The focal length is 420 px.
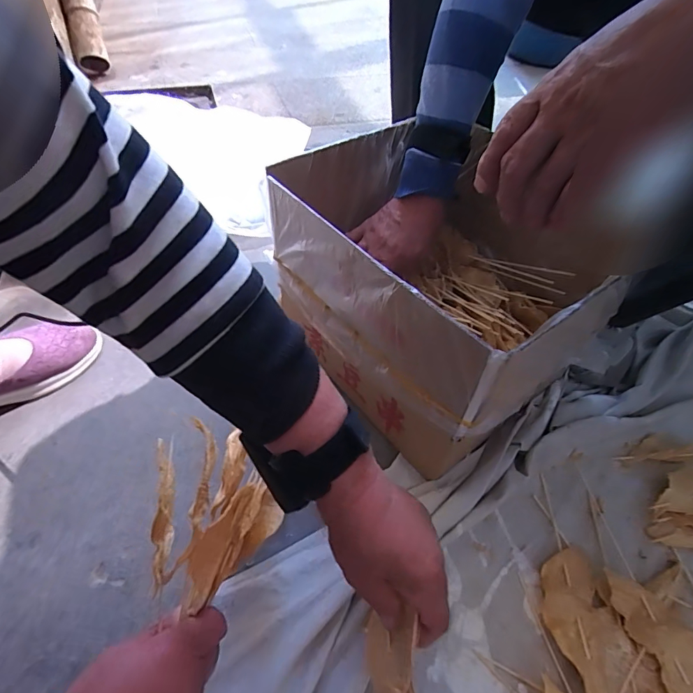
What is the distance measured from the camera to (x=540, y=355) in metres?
0.336

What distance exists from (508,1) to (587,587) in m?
0.588

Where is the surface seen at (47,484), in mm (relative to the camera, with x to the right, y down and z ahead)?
(-313, 144, 443)

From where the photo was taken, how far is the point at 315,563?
1.290ft

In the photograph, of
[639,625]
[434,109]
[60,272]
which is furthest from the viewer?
[434,109]

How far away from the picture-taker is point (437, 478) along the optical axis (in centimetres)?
46.7

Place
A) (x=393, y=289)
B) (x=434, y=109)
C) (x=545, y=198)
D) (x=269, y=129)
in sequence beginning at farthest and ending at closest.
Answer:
(x=269, y=129) → (x=434, y=109) → (x=393, y=289) → (x=545, y=198)

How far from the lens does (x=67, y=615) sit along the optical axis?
1.216ft

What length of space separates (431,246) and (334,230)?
0.227 metres

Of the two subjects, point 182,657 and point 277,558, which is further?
point 277,558

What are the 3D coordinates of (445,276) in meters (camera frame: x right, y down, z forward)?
(0.131, -0.093, 0.563)

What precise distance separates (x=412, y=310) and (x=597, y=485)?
13.22 inches

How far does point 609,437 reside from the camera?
0.514m

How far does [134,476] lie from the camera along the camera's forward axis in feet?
1.501

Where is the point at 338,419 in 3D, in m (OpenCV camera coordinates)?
(-0.005, 0.044, 0.254)

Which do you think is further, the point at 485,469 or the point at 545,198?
the point at 485,469

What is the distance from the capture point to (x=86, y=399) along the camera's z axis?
510mm

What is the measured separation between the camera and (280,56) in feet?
4.773

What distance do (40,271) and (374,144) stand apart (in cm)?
42.3

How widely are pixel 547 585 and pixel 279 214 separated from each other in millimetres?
450

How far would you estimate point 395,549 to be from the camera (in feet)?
0.861

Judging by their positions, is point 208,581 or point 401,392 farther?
point 401,392

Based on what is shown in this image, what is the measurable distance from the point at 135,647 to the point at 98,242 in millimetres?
257
